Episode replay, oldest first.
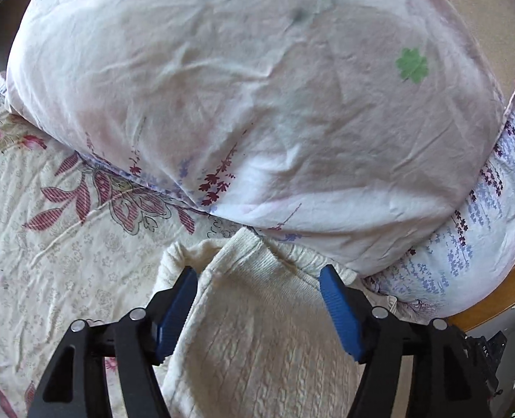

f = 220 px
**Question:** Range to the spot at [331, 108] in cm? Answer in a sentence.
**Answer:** The photo places the spot at [331, 108] at a depth of 10.2 cm.

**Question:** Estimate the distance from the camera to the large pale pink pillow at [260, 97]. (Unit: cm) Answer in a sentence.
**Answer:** The large pale pink pillow at [260, 97] appears at a camera distance of 10.0 cm.

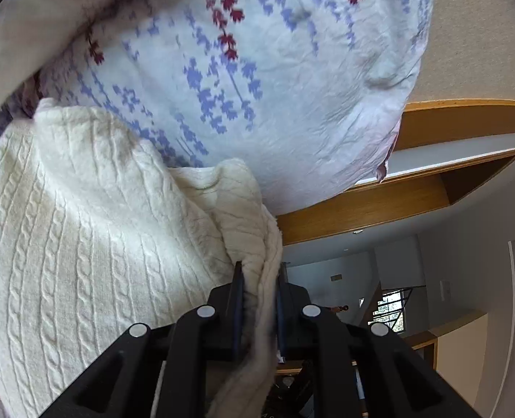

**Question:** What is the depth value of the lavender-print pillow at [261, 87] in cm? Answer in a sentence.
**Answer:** Looking through the camera, the lavender-print pillow at [261, 87] is about 13.1 cm away.

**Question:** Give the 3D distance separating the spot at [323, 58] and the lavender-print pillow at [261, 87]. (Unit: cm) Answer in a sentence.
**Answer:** Between the spot at [323, 58] and the lavender-print pillow at [261, 87], the distance is 4.9 cm.

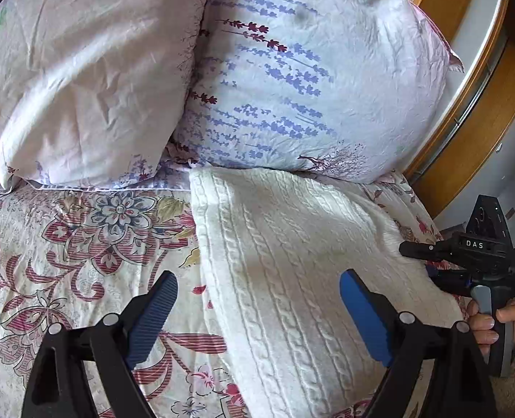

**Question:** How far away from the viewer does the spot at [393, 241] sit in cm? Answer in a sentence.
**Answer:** The camera is separated from the spot at [393, 241] by 22.7 cm.

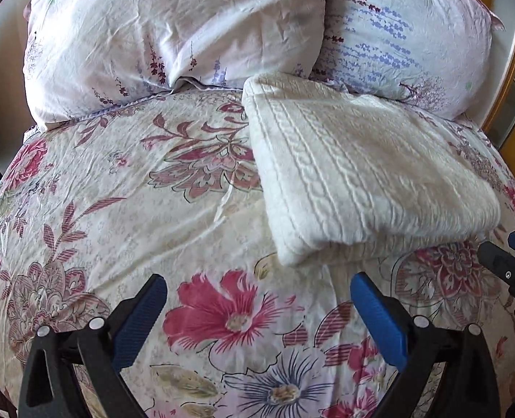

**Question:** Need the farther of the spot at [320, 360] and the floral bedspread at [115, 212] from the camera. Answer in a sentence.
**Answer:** Of the pair the spot at [320, 360] and the floral bedspread at [115, 212], the one farther out is the floral bedspread at [115, 212].

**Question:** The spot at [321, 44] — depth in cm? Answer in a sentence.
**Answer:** The estimated depth of the spot at [321, 44] from the camera is 24.8 cm.

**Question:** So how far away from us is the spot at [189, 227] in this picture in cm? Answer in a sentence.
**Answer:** The range from the camera to the spot at [189, 227] is 15.1 cm.

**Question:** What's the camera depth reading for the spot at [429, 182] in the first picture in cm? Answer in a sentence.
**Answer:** The spot at [429, 182] in the first picture is at a depth of 13.4 cm.

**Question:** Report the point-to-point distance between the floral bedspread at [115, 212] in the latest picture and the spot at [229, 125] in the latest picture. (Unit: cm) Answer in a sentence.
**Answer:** The distance separating the floral bedspread at [115, 212] in the latest picture and the spot at [229, 125] in the latest picture is roughly 15.1 cm.

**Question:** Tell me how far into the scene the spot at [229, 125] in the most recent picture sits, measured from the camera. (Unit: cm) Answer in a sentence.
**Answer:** The estimated depth of the spot at [229, 125] in the most recent picture from the camera is 23.5 cm.

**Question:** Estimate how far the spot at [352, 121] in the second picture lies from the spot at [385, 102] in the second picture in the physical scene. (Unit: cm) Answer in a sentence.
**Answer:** From the spot at [385, 102] in the second picture to the spot at [352, 121] in the second picture it is 4.9 cm.

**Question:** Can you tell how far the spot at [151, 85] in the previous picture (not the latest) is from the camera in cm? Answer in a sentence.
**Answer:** The z-distance from the camera to the spot at [151, 85] in the previous picture (not the latest) is 14.5 cm.

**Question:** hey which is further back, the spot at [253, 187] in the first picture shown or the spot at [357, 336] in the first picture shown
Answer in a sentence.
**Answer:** Measured from the camera, the farther of the spot at [253, 187] in the first picture shown and the spot at [357, 336] in the first picture shown is the spot at [253, 187] in the first picture shown.

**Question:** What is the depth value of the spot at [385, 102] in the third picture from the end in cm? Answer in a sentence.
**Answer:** The distance between the camera and the spot at [385, 102] in the third picture from the end comes out to 18.7 cm.

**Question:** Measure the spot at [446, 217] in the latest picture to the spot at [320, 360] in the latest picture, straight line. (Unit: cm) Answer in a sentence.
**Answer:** The direct distance between the spot at [446, 217] in the latest picture and the spot at [320, 360] in the latest picture works out to 12.4 cm.

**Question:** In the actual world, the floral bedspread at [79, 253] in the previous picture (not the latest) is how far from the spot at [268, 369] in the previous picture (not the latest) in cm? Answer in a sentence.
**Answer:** The direct distance between the floral bedspread at [79, 253] in the previous picture (not the latest) and the spot at [268, 369] in the previous picture (not the latest) works out to 17.2 cm.

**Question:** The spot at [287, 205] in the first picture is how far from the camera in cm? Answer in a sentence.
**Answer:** The spot at [287, 205] in the first picture sits 14.6 cm from the camera.

